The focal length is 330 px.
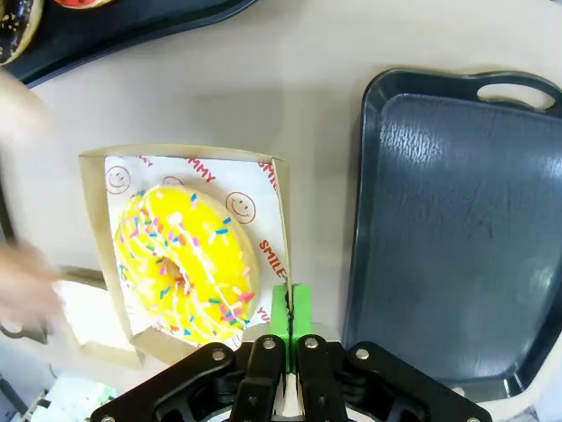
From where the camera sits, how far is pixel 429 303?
1.028 feet

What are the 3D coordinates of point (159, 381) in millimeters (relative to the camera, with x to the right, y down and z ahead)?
(-36, 49, 82)

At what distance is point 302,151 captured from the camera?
277mm

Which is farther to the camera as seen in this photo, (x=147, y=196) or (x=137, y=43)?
(x=137, y=43)

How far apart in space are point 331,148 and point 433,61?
0.381 feet

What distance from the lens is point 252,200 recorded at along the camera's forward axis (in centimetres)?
14.9

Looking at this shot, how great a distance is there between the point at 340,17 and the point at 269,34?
60 millimetres

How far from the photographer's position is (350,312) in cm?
31.8

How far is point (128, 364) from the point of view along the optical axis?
0.41 m

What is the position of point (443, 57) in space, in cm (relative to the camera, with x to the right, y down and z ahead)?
(13.3, -12.7, 22.6)

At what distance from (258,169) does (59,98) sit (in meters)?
0.30

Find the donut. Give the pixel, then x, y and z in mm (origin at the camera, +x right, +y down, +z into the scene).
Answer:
[185, 264], at (-45, 25, 150)

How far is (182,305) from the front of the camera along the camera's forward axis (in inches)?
6.38

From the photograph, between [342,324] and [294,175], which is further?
[342,324]

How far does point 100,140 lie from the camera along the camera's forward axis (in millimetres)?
305

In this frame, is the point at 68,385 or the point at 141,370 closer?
the point at 141,370

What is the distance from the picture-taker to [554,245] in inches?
10.54

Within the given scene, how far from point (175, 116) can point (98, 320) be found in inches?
12.64
